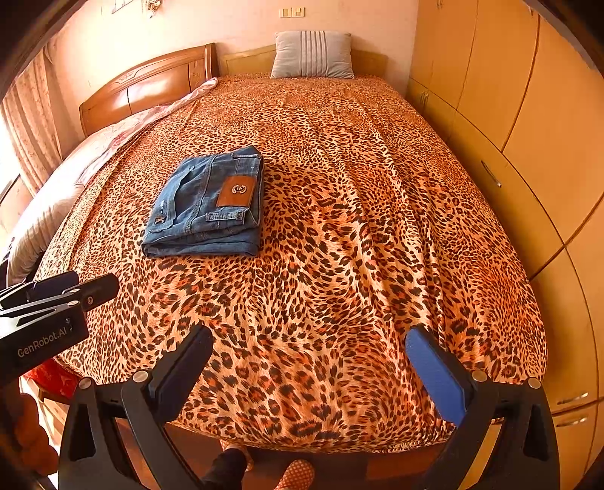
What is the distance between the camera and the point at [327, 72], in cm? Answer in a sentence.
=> The range from the camera to the point at [327, 72] is 104.5 centimetres.
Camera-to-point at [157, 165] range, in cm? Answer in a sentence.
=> The distance between the camera and the point at [157, 165] comes out to 50.4 centimetres.
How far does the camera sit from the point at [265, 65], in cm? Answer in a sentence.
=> The estimated depth of the point at [265, 65] from the camera is 116.9 centimetres.
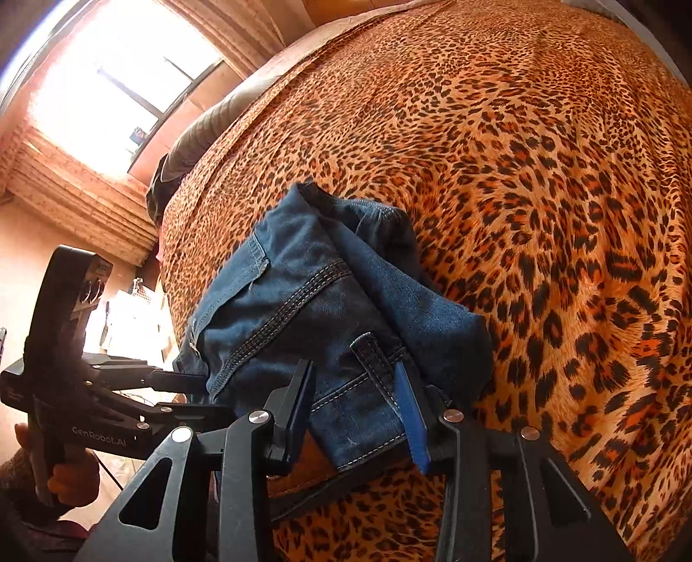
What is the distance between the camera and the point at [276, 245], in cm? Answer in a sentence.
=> The range from the camera to the point at [276, 245] is 16.5 centimetres.
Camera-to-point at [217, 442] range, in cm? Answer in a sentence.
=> The distance between the camera and the point at [217, 442] comes out to 6.6 centimetres.
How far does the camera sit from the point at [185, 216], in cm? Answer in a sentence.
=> The estimated depth of the point at [185, 216] from the camera is 43.8 centimetres.
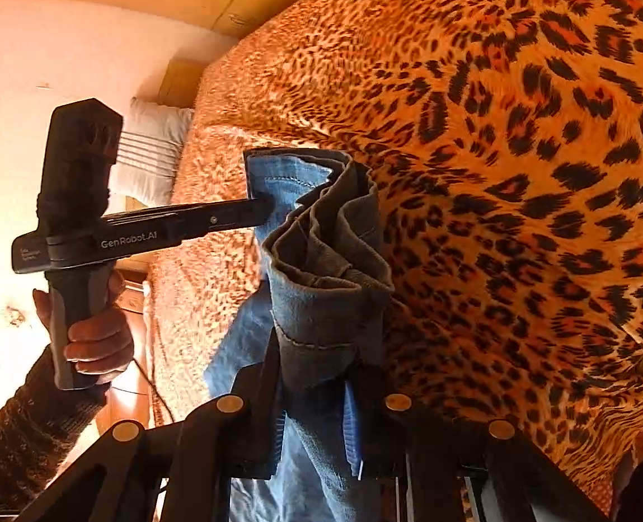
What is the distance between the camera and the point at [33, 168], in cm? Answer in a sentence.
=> The range from the camera to the point at [33, 168] is 136.7 centimetres.
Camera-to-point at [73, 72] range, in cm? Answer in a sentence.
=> The distance between the camera and the point at [73, 72] comes out to 130.0 centimetres.
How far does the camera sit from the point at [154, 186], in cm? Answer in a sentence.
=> The estimated depth of the point at [154, 186] from the camera is 140.3 centimetres.
